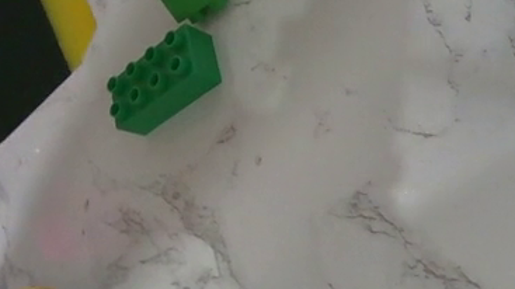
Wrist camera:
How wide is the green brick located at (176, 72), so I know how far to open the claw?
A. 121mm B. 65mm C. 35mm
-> C. 35mm
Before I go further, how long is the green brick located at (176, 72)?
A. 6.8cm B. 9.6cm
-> A. 6.8cm
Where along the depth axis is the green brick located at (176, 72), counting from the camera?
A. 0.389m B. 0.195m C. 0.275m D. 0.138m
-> C. 0.275m
